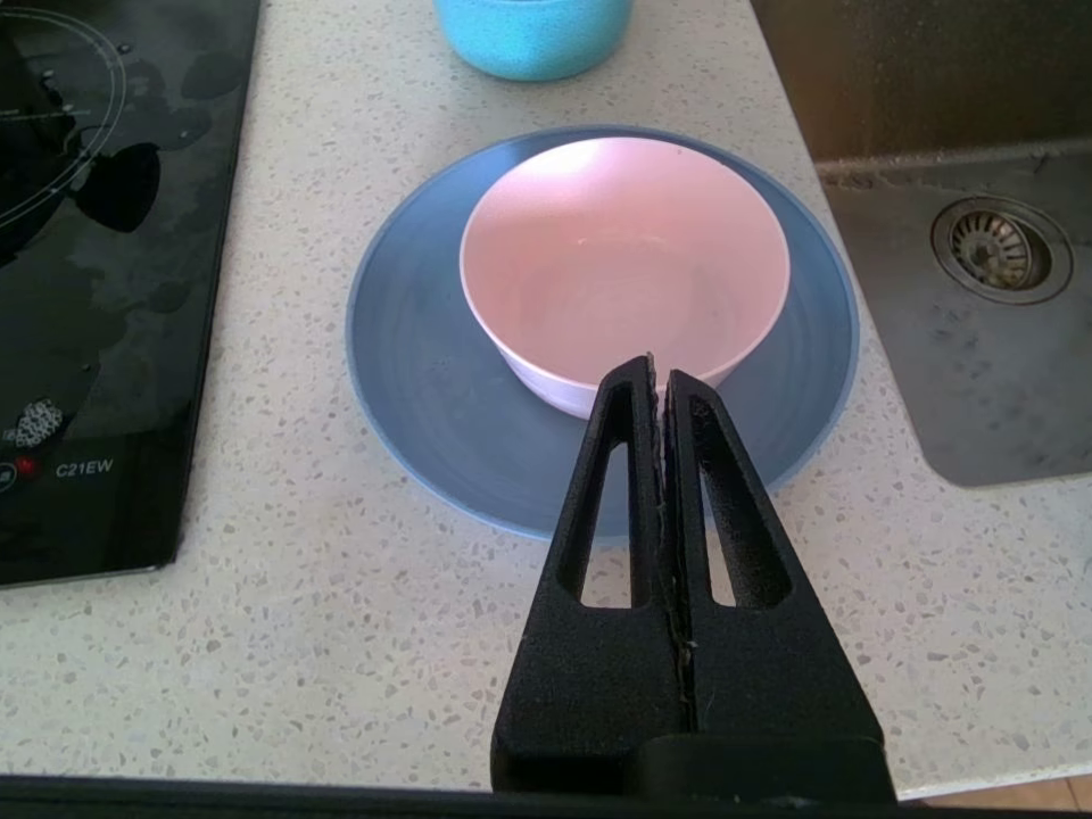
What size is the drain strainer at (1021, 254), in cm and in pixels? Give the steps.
Actual size: about 11.2 cm
Edges: (931, 236), (1072, 265)
Apparent size = sqrt((1072 - 931)^2 + (265 - 236)^2) = 144 px
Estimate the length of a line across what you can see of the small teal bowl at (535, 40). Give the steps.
Actual size: about 8.5 cm
Edges: (448, 40), (619, 40)
Apparent size = 619 - 448 = 171 px
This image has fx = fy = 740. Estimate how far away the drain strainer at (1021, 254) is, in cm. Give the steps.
Distance = focal length * actual size / apparent size = 740 * 11.2 / 144 = 57.6 cm
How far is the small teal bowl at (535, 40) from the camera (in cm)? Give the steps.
Distance = focal length * actual size / apparent size = 740 * 8.5 / 171 = 36.8 cm
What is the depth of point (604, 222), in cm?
30.5
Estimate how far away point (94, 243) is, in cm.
30.5
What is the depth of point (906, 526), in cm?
27.5
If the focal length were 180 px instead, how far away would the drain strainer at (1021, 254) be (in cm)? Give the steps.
Distance = focal length * actual size / apparent size = 180 * 11.2 / 144 = 14.0 cm
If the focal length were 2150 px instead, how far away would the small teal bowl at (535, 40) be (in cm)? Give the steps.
Distance = focal length * actual size / apparent size = 2150 * 8.5 / 171 = 106.9 cm
